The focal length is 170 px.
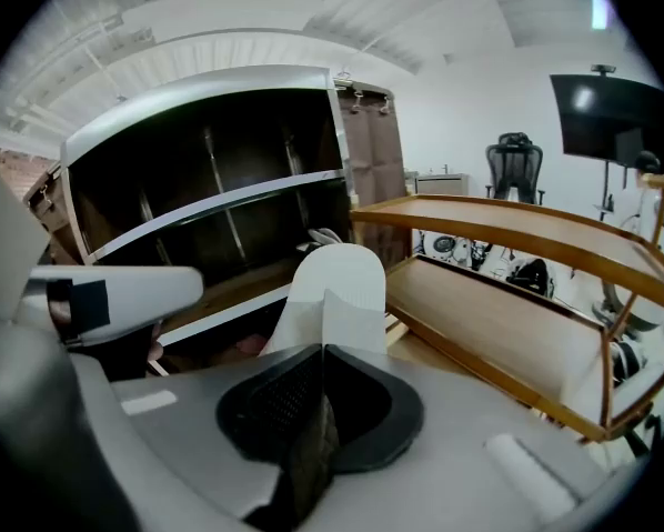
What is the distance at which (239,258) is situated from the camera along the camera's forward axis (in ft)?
2.482

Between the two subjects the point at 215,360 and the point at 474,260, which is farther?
the point at 474,260

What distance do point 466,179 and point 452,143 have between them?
672 mm

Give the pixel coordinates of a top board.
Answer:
[507, 232]

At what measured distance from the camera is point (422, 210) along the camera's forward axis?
34.2 cm

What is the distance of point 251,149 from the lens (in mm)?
625

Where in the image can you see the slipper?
[335, 288]

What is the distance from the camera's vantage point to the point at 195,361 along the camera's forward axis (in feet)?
1.813

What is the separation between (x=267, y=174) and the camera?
27.53 inches

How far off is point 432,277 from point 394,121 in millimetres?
556

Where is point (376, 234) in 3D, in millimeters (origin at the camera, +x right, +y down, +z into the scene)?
(177, -122, 643)

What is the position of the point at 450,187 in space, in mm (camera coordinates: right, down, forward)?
(1899, -1251, 2227)

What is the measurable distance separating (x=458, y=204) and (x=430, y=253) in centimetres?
112.3

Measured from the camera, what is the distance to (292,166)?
738 millimetres

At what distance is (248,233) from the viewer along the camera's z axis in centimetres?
74.4

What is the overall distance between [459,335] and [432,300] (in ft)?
0.397

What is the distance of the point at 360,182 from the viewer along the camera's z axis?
53.1 centimetres

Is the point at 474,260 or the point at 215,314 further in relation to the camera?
the point at 474,260

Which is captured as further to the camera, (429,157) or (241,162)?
(429,157)
